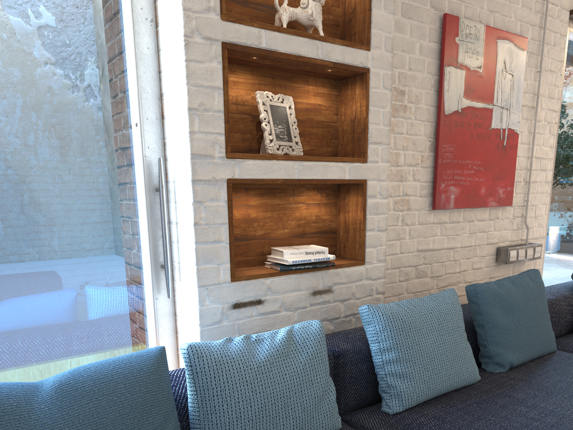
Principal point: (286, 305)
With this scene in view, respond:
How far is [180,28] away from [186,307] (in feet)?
3.06

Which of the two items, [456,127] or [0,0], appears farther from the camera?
[456,127]

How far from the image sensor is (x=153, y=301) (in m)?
1.87

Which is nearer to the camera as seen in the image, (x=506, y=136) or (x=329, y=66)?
(x=329, y=66)

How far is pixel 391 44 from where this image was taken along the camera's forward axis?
6.72 feet

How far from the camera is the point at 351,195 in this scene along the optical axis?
2.17 meters

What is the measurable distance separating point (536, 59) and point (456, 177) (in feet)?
3.35

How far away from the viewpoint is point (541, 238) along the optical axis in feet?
11.0

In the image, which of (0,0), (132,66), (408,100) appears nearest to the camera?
(0,0)

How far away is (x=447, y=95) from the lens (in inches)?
98.8

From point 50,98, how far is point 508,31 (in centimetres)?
249

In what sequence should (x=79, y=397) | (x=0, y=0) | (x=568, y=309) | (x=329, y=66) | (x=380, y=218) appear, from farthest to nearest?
(x=568, y=309) > (x=380, y=218) > (x=329, y=66) > (x=0, y=0) > (x=79, y=397)

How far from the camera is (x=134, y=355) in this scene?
1339 millimetres

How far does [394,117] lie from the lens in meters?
2.37

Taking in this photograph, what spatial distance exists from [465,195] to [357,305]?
1.06 m

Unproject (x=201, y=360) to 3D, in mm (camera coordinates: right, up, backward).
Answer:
(-243, -156, -1399)

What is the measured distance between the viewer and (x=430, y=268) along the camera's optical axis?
2.73 metres

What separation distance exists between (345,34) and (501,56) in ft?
3.82

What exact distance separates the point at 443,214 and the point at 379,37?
1.05 meters

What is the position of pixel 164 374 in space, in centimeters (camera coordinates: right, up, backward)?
(-34, -19, -135)

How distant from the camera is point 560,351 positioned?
2424 millimetres

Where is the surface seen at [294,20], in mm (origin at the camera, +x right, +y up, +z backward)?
(33, 1143, -1958)

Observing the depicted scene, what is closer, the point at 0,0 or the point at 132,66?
the point at 0,0
